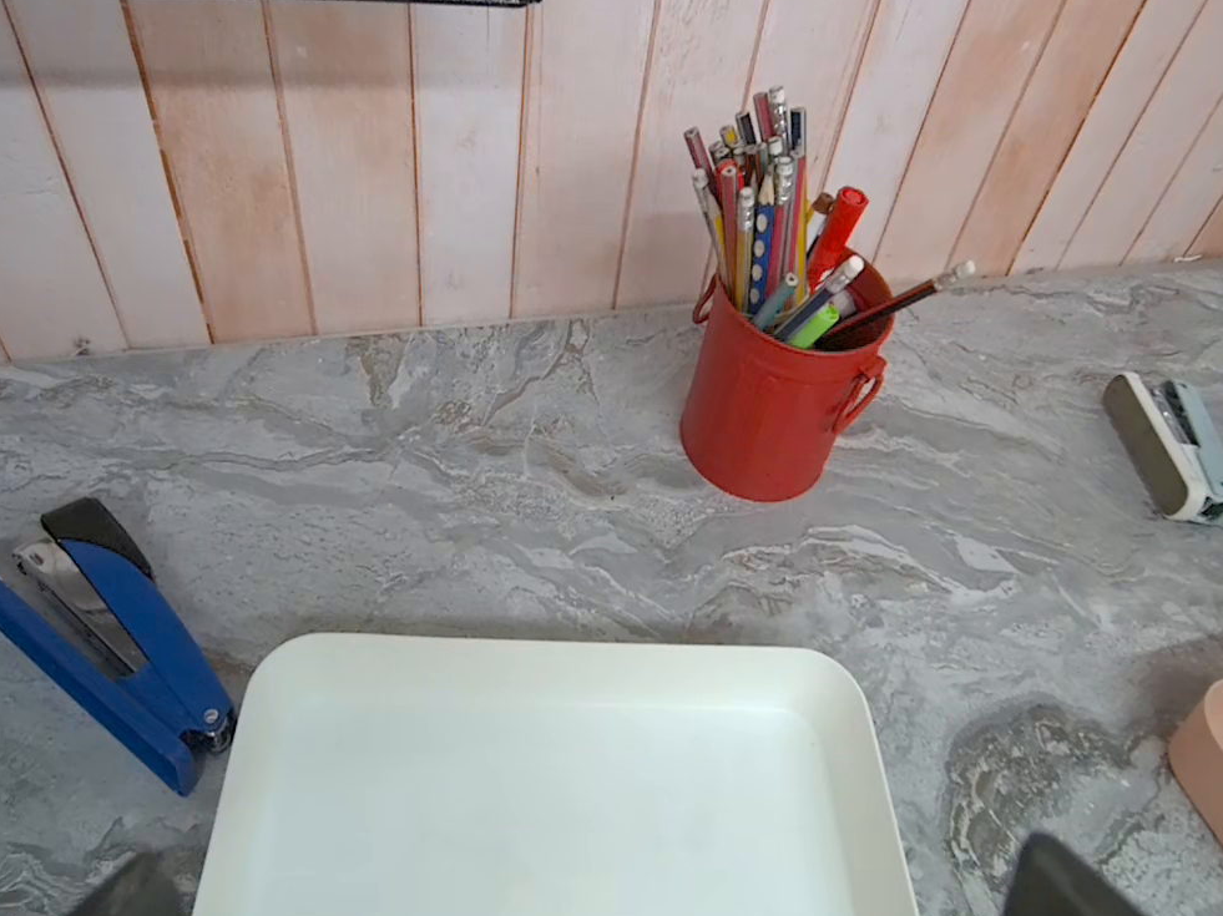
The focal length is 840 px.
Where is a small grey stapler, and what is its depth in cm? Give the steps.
Pixel: (1175, 446)
Opposite edges: (1137, 372), (1215, 524)
Apparent size = sqrt((1215 - 1137)^2 + (524 - 372)^2) = 171 px
True size ≈ 10.0 cm
Depth = focal length * true size / apparent size = 840 * 10.0 / 171 = 49.1 cm
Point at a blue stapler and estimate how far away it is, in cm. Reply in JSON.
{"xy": [106, 633], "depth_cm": 37.1}
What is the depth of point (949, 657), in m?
0.43
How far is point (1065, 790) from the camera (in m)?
0.39
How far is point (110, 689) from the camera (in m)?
0.35
